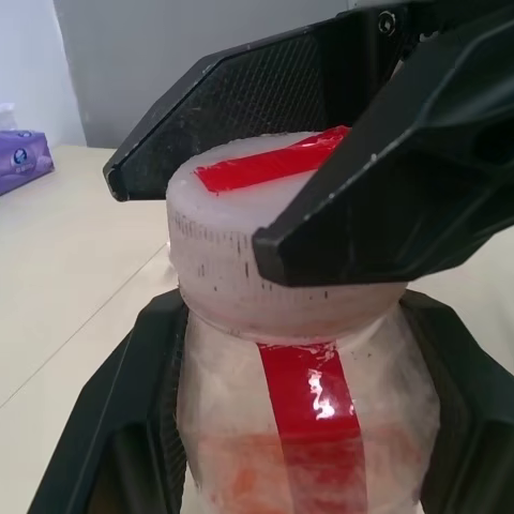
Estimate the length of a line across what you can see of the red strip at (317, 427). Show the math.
Real size ≈ 1.1 cm
Endpoints: (280, 435), (356, 419)
Apparent size = sqrt((356 - 280)^2 + (435 - 419)^2) = 78 px
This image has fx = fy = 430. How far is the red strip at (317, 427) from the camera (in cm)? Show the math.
Depth = focal length * real size / apparent size = 430 * 1.1 / 78 = 6.1 cm
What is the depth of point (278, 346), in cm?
6.5
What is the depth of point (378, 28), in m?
0.092
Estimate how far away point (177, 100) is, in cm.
7.6
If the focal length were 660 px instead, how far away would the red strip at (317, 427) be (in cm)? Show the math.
Depth = focal length * real size / apparent size = 660 * 1.1 / 78 = 9.3 cm
